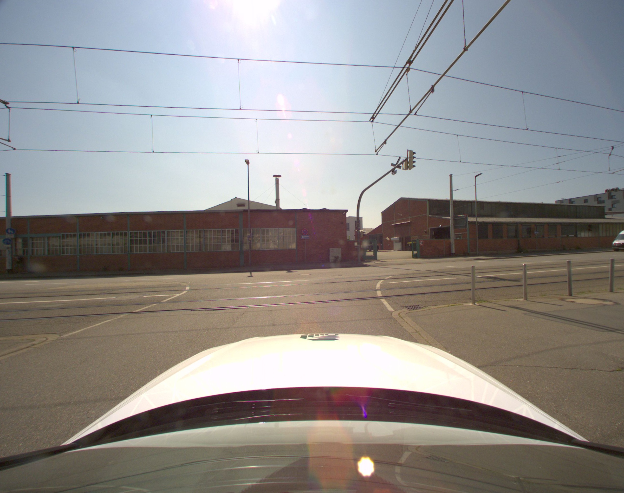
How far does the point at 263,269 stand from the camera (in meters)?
18.5

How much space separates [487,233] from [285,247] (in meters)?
24.1

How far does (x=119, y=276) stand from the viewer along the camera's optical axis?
18.5 meters

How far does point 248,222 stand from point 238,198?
18.2m

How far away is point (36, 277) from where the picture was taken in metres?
19.1

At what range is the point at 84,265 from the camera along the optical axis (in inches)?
845

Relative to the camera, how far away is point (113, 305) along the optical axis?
6.85 meters

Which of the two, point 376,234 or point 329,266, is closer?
point 329,266

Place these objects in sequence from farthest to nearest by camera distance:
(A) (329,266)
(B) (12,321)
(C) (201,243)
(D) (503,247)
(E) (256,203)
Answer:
(E) (256,203) → (D) (503,247) → (C) (201,243) → (A) (329,266) → (B) (12,321)

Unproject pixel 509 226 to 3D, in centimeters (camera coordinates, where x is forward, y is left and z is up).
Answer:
(2896, -2398, 224)

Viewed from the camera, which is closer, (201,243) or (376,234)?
(201,243)

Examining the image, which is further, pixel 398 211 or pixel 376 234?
pixel 376 234

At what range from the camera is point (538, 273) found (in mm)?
10298

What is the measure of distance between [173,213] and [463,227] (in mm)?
29213

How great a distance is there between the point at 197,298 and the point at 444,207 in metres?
35.3

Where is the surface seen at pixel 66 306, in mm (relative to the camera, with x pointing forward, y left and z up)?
(7061, 7549, -1819)

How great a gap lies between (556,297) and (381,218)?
132 feet

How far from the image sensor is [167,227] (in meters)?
21.2

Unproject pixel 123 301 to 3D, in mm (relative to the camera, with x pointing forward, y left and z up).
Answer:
(7413, 6117, -1774)

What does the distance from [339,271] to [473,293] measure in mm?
8726

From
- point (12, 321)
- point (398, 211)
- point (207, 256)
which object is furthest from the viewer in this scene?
point (398, 211)

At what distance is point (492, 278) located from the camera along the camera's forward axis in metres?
9.38

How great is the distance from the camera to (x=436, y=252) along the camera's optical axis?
85.2 ft
